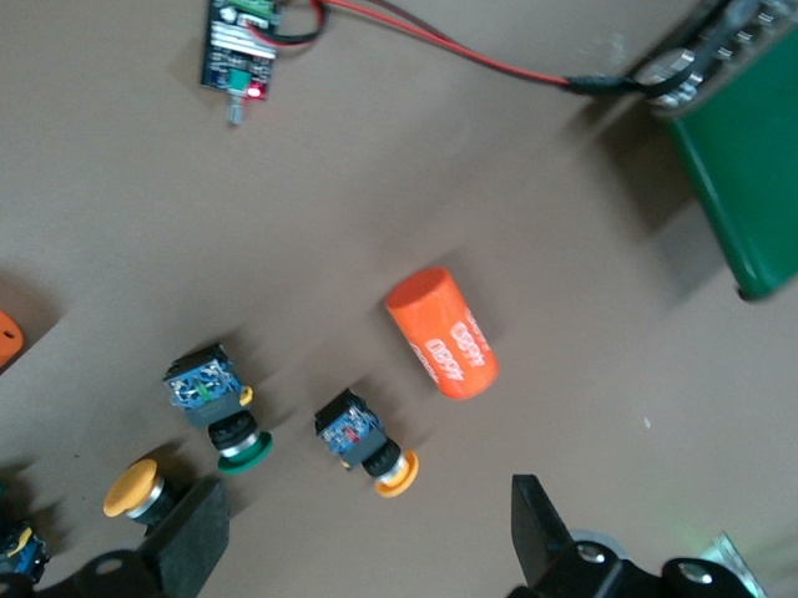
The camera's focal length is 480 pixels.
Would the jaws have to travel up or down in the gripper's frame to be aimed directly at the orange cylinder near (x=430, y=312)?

Up.

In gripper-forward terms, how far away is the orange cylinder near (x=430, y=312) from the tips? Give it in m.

Approx. 0.137m.

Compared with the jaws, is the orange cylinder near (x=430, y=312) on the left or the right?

Right.

